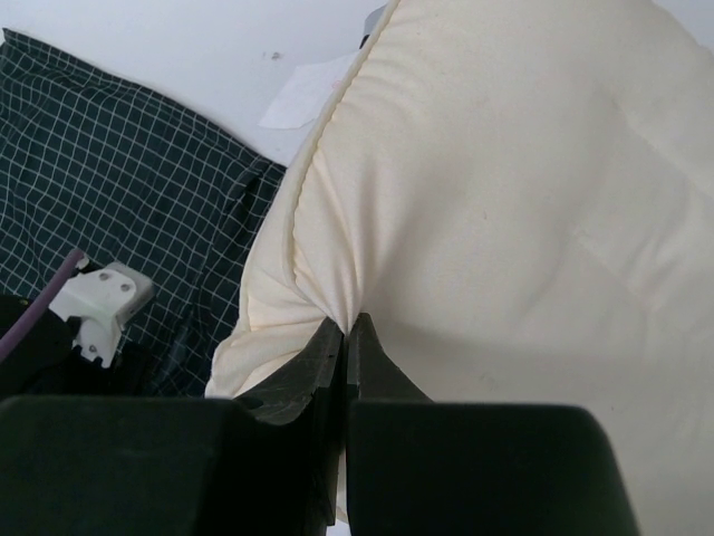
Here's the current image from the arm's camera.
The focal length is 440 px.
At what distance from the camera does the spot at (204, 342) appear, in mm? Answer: 428 millimeters
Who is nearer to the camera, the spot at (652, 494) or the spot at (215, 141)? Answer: the spot at (652, 494)
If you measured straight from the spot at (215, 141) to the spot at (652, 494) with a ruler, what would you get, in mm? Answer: 440 millimeters
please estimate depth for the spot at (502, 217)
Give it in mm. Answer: 199 millimeters
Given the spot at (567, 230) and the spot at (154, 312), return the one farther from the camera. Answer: the spot at (154, 312)
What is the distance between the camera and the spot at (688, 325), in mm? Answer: 233 millimeters
